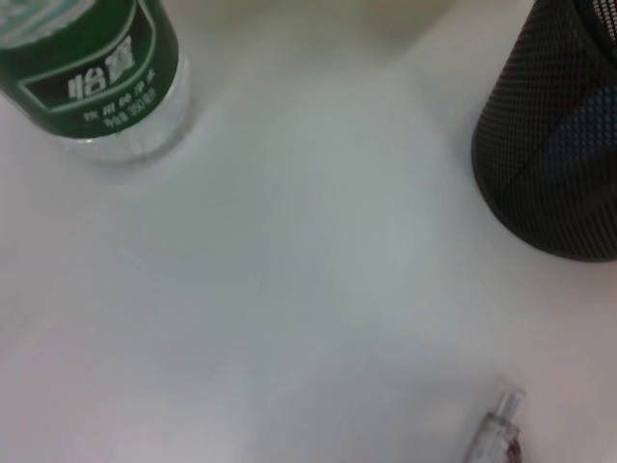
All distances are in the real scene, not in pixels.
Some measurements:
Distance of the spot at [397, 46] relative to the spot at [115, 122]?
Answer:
11.3 cm
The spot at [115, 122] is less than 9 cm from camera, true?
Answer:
no
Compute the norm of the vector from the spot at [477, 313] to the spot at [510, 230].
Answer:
3.2 cm
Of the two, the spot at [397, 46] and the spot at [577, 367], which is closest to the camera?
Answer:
the spot at [577, 367]
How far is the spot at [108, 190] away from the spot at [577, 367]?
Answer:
17.9 cm
